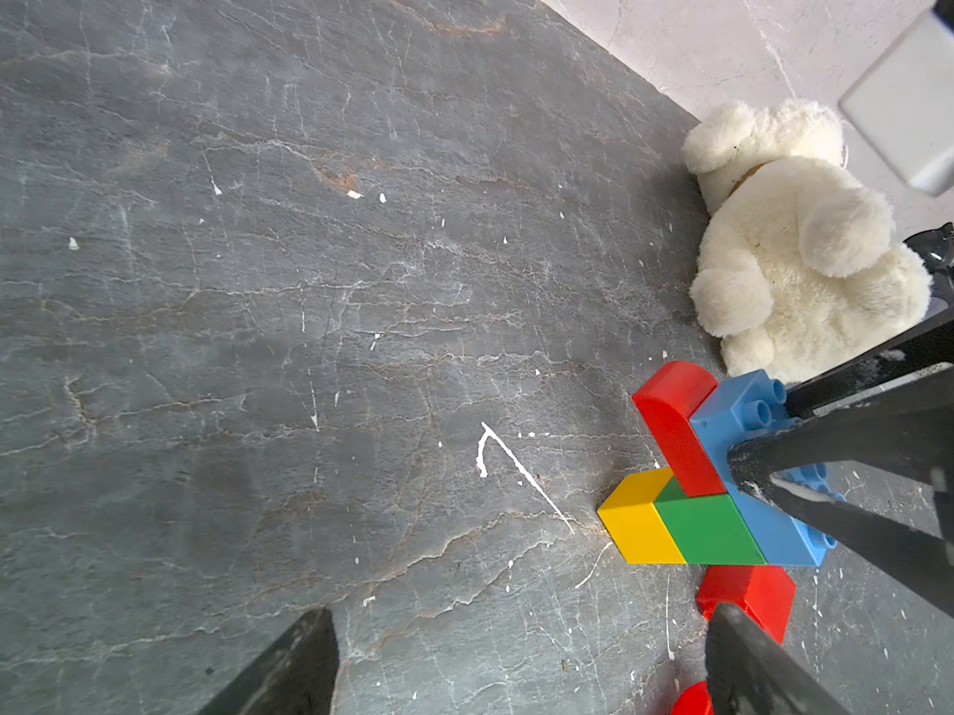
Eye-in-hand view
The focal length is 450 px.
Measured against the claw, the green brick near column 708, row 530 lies right.
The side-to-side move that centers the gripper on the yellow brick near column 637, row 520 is six centimetres to the right.
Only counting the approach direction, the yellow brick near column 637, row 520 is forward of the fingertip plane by eleven centimetres.
